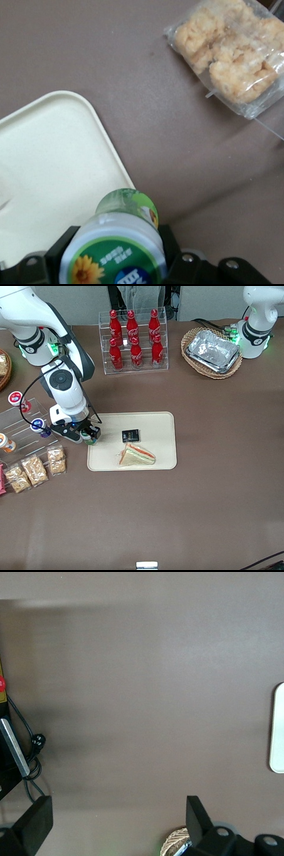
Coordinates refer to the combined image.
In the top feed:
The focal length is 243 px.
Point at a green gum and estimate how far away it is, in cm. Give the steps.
Pixel: (114, 251)
Opposite edges: (69, 244), (162, 244)
Size in the image = 162 - 69 = 93 px
Physical size ≈ 4.6 cm
Depth = focal length * physical size / size in the image = 243 * 4.6 / 93 = 12.0 cm
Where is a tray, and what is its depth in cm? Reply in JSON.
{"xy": [46, 157], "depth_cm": 23.7}
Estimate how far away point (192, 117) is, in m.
0.230
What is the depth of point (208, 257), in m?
0.230
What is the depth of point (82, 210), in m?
0.235
